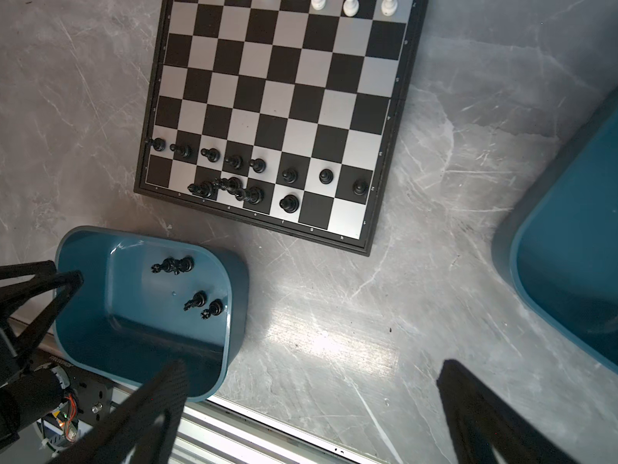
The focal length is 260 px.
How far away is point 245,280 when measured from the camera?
1.049 ft

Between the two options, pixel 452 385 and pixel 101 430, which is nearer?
pixel 101 430

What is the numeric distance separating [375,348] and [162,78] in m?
0.41

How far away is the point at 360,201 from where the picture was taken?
283 millimetres

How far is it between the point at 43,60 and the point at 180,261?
37.8cm

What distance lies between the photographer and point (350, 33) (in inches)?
10.80

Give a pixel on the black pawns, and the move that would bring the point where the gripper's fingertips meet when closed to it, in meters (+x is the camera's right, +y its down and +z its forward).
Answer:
(211, 154), offset (-0.116, -0.134, 0.212)

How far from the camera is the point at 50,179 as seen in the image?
0.41 meters

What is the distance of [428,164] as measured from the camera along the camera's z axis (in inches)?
11.19

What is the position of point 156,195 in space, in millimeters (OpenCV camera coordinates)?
(-198, -45, 340)

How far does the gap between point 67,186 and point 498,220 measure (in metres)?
0.59

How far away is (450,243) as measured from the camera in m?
0.28

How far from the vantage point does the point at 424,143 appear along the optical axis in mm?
284

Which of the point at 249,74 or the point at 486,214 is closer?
the point at 486,214

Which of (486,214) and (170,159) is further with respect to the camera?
(170,159)

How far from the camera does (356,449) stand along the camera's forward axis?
324mm

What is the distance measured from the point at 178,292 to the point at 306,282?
0.18m

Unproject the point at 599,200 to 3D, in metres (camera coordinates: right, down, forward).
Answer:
(0.284, -0.029, 0.250)
